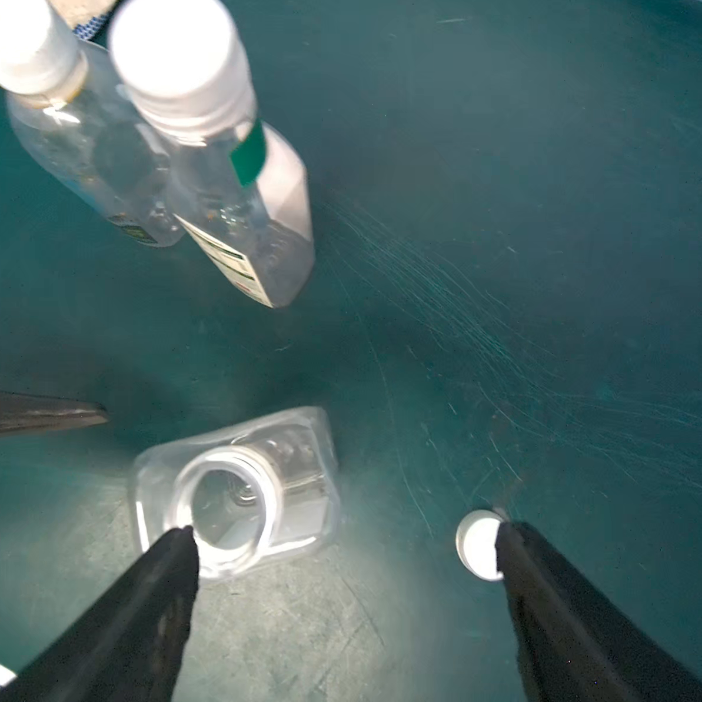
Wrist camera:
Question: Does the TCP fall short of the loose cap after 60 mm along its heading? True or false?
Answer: true

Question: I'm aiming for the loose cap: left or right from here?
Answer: right

